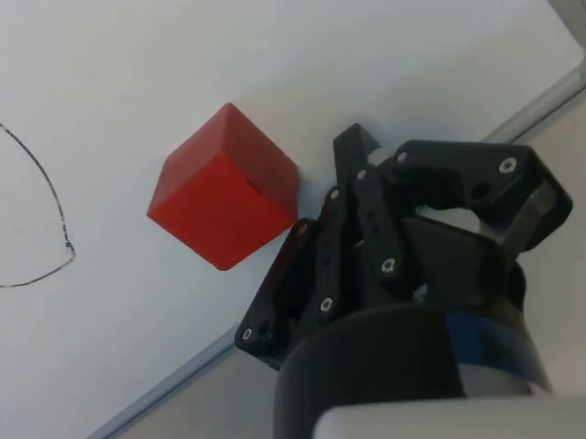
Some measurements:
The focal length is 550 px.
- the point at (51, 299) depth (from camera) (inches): 13.8
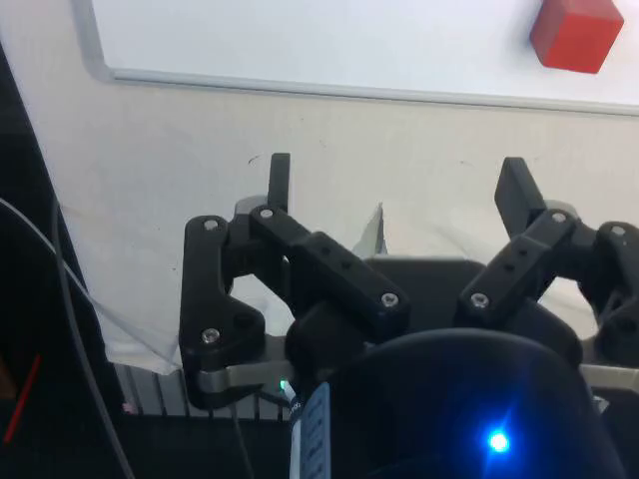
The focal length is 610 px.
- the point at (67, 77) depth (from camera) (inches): 22.8
